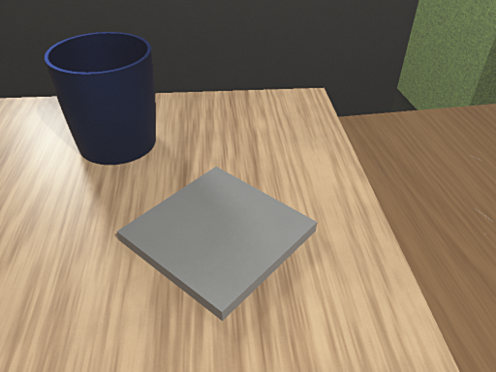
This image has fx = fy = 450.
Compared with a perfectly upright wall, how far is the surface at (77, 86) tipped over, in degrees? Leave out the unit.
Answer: 1
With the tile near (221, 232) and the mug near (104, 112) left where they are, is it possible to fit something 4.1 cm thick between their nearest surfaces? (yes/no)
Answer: Yes.
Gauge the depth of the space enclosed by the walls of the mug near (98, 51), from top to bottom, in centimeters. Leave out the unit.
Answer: 8.6
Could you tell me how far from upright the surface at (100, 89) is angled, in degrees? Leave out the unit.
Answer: 1
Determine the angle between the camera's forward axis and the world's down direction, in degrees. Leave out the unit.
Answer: 50
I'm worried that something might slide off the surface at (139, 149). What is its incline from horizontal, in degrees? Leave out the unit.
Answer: 83
